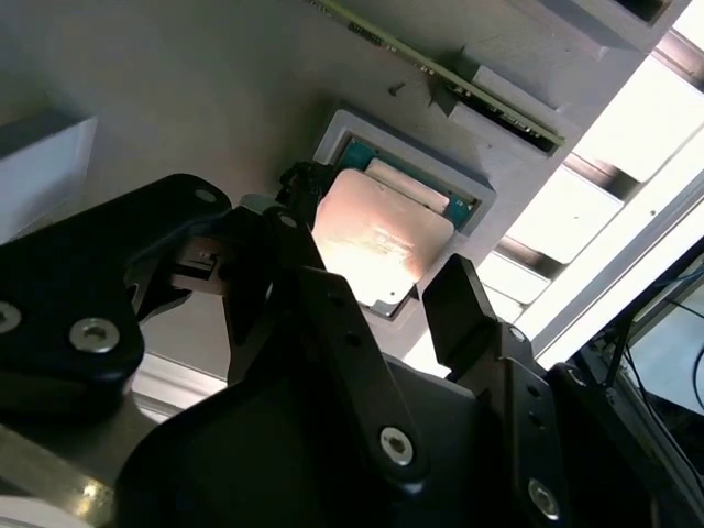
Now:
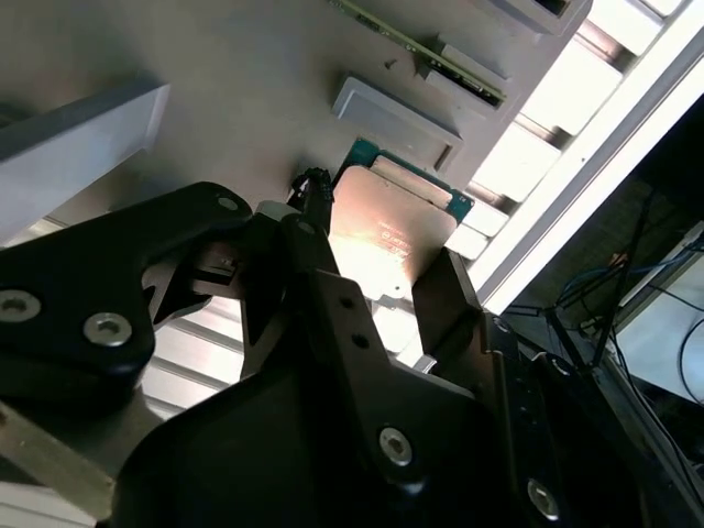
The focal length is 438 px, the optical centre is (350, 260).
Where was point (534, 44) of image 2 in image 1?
[597, 61]
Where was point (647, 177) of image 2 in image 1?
hidden
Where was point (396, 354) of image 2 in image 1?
hidden
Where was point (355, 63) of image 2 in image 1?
[349, 88]
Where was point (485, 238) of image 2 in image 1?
[519, 304]
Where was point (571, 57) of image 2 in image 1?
[646, 78]
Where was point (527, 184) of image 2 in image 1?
[577, 242]
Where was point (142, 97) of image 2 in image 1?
[46, 140]
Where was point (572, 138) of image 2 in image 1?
[639, 185]
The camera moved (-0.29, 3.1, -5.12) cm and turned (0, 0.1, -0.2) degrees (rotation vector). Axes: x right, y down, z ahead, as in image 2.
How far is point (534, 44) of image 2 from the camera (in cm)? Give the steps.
In image 1: (597, 61)
Lens distortion: small
With the camera's turn undone = (597, 61) rotated by (0, -0.1, 0.2) degrees = (597, 62)
Shift in x = 597 - 534 = 63 px
Pixels from centre = 597 - 350 = 247 px
Depth = (focal length * move right - pixels from centre * move ahead) / shift = (438 * (-0.29) - 247 * (-5.12)) / 63 = (-127.02 - (-1264.64)) / 63 = 1137.62 / 63 = 18.1 cm
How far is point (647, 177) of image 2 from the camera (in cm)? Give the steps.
In image 1: hidden, so can't triangulate
Depth by eye ~ 104.0 cm
